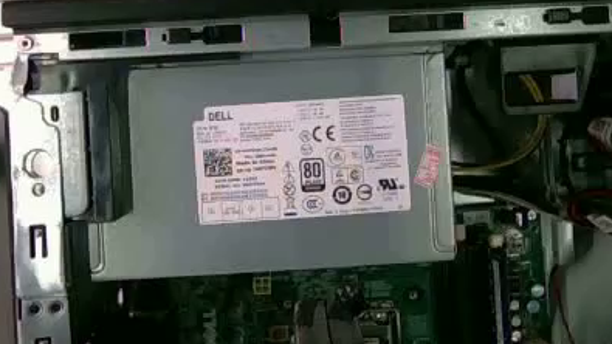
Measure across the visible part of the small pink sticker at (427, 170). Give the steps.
Actual span ≈ 1.5 cm
Opposite edges: (423, 187), (434, 148)
Span in pixels = √((434 − 423)² + (187 − 148)²) = 41 px
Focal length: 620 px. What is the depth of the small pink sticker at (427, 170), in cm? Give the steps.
Depth = focal length × actual span ÷ span in pixels = 620 × 1.5 ÷ 41 = 22.7 cm
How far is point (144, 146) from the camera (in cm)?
22.3
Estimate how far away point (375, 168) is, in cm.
22.5
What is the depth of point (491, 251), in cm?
35.1
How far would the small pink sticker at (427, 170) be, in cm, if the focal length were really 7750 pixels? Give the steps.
Depth = focal length × actual span ÷ span in pixels = 7750 × 1.5 ÷ 41 = 283.5 cm
